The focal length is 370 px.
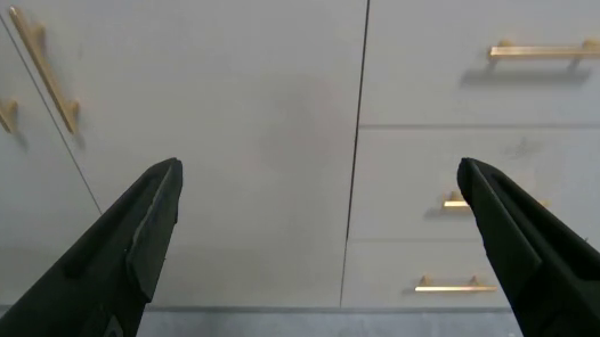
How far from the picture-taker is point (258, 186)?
0.536 meters

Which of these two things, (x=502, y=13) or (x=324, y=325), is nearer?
(x=502, y=13)

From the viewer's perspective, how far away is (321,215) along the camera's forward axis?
570 millimetres

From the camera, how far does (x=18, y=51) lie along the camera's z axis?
41.7cm

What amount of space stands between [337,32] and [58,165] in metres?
0.426

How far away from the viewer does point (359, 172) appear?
1.696 ft

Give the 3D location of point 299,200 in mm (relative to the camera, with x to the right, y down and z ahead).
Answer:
(-1, 49, 552)

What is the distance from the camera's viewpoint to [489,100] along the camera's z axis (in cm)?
45.2

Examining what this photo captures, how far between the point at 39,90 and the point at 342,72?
0.364 meters

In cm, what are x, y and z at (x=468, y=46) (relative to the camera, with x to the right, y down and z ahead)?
(18.3, -13.3, 40.9)

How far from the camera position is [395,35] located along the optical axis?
0.400 metres

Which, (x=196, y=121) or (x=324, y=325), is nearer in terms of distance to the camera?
(x=196, y=121)

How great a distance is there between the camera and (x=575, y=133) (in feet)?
1.584

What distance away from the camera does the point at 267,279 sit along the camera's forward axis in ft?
2.246

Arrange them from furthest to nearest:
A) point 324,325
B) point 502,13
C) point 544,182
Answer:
point 324,325
point 544,182
point 502,13

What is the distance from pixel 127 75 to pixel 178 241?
0.298 m

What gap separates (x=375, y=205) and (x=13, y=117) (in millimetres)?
501

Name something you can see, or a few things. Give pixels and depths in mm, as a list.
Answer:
- drawers (502, 98): 450 mm
